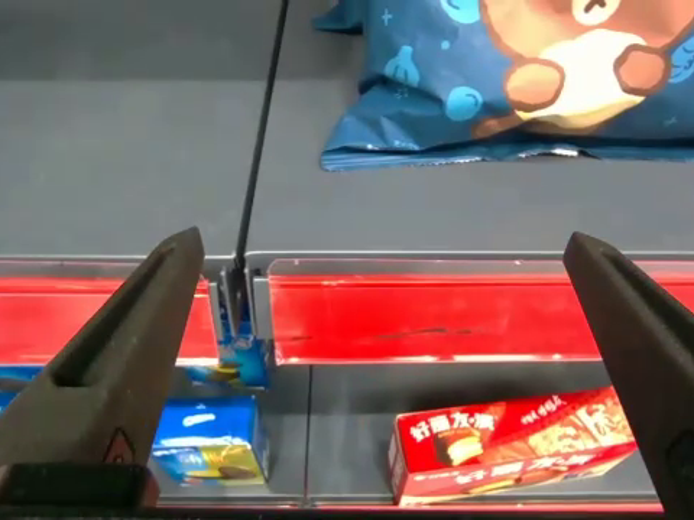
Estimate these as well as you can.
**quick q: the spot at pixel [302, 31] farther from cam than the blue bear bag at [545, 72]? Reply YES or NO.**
YES

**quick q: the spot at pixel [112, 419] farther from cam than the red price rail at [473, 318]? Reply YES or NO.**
NO

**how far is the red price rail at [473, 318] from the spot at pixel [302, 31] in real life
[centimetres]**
Around 23.5 centimetres

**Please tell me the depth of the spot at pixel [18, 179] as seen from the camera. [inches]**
Around 8.9 inches

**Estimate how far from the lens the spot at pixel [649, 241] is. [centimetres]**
Around 19.6 centimetres

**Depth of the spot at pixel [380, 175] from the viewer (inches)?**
Around 8.8 inches

